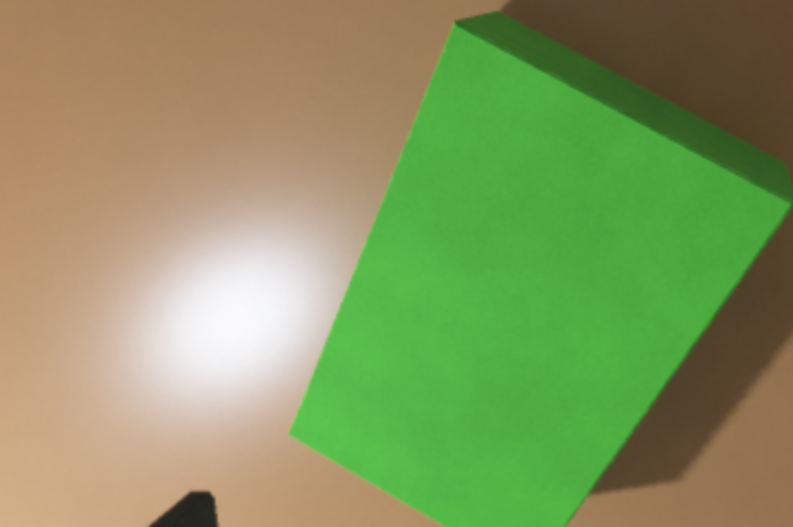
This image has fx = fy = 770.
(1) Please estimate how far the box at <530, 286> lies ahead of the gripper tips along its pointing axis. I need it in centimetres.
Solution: 7.9 cm
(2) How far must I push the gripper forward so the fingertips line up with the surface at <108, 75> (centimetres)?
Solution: 15.1 cm
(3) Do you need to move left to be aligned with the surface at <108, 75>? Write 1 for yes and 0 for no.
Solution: 1
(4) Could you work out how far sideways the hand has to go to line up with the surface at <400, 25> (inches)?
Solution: left 1.3 in
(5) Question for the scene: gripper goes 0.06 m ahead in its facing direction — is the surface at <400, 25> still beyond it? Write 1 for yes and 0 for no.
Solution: 1
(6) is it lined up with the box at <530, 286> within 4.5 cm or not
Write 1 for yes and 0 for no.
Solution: 1
